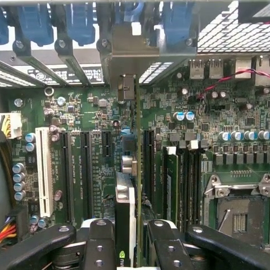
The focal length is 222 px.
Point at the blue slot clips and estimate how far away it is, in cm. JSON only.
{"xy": [36, 25], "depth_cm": 9.2}
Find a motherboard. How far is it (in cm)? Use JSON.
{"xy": [76, 112], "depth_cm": 21.7}
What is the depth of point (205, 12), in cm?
10.7
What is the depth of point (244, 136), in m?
0.220
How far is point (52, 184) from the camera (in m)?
0.222
